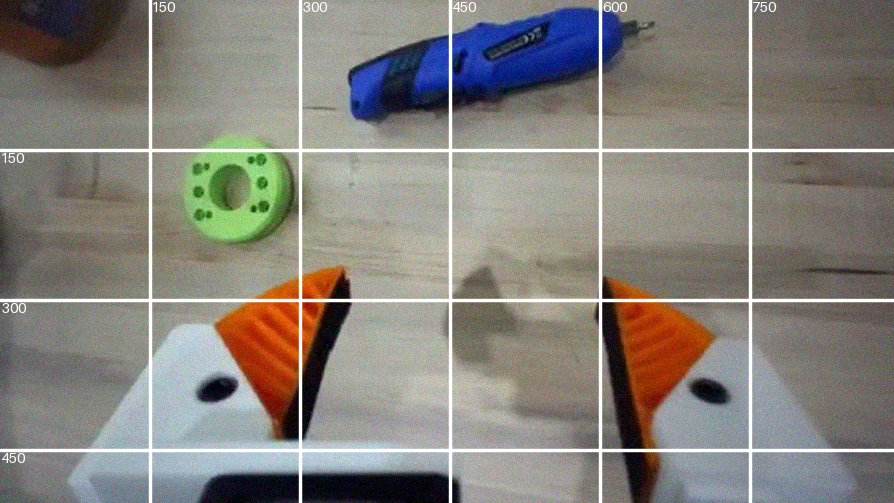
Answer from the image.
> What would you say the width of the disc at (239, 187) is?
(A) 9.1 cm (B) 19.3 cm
A
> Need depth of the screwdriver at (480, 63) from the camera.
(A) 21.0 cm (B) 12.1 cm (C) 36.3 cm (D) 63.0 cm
C
